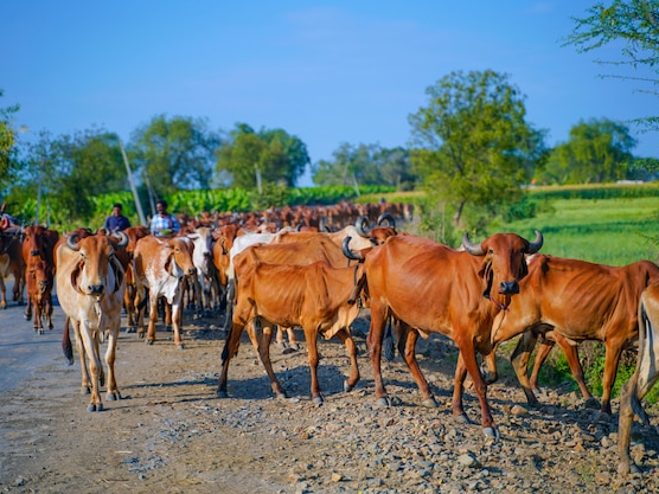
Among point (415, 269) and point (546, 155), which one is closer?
point (415, 269)

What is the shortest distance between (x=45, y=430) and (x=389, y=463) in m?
3.85

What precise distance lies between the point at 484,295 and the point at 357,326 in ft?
26.7

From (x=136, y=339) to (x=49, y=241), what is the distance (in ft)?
10.7

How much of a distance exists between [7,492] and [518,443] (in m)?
4.80

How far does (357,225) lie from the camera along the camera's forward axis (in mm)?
14168

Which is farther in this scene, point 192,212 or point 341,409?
point 192,212

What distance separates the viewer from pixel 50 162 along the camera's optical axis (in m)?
41.1

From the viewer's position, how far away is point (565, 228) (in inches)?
1564

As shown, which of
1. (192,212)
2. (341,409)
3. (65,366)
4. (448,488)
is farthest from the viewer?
(192,212)

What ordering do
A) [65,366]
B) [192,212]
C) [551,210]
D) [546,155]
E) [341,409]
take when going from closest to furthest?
1. [341,409]
2. [65,366]
3. [546,155]
4. [551,210]
5. [192,212]

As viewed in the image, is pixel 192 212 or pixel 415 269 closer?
pixel 415 269

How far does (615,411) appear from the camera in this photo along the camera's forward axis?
1043 centimetres

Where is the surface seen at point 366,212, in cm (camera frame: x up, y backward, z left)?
(238, -5717, -259)

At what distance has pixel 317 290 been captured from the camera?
1007 cm

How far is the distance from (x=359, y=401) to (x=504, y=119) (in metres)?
32.1

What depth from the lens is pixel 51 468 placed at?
25.2ft

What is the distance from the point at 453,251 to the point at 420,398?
1829 millimetres

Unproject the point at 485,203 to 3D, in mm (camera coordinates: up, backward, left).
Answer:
(2156, -40466, -7664)

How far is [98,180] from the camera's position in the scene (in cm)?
4358

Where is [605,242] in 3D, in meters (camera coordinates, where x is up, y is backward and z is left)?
(0.16, -28.50, -9.55)

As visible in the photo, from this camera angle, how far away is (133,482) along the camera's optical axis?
7.34 meters

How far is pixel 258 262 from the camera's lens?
35.7 feet
